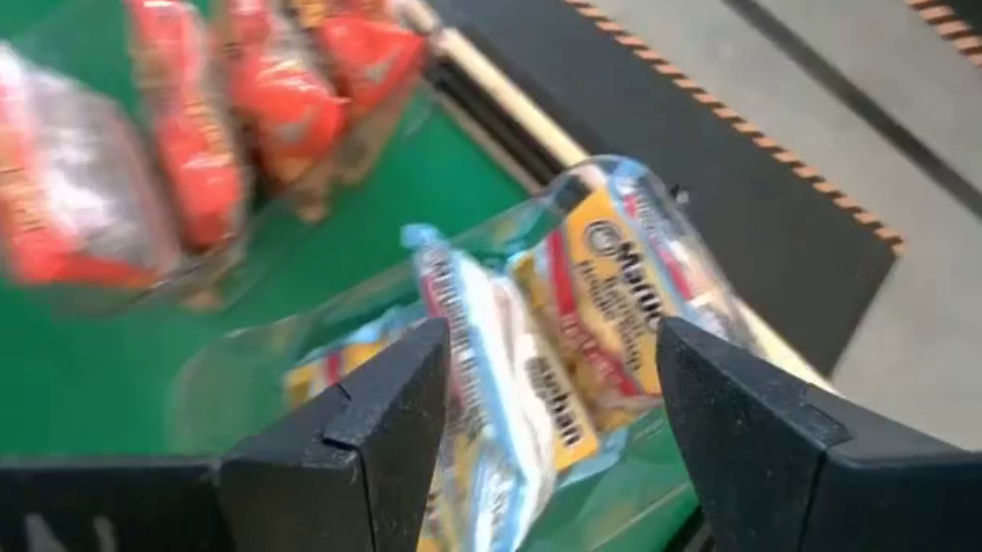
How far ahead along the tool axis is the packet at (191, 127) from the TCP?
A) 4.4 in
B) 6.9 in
B
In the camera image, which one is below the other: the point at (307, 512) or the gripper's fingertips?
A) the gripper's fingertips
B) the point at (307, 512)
B
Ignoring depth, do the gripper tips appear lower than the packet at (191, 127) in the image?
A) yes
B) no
A
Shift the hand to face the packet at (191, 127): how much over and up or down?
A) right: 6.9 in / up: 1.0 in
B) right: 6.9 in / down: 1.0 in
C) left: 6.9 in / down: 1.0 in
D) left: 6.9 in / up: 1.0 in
D
